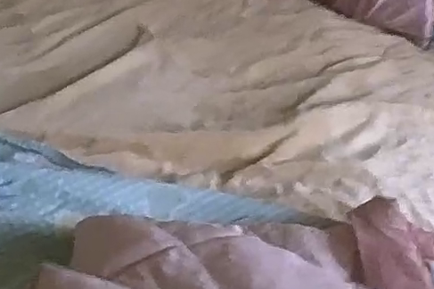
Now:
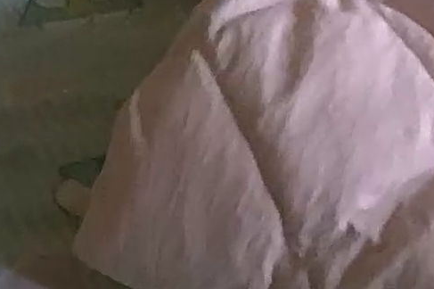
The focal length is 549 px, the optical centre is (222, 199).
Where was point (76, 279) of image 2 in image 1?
out of view
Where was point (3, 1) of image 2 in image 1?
out of view
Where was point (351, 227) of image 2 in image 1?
out of view
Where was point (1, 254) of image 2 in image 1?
out of view
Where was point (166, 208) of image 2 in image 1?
out of view
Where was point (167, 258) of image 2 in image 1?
out of view
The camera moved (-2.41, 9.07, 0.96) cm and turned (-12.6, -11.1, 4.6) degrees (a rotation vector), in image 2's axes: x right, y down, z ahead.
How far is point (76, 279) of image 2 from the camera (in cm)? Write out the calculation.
Same point in image 1: out of view, so can't triangulate
Estimated depth ≈ 19.5 cm
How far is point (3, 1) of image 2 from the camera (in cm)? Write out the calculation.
Same point in image 1: out of view, so can't triangulate
Estimated depth ≈ 30.1 cm
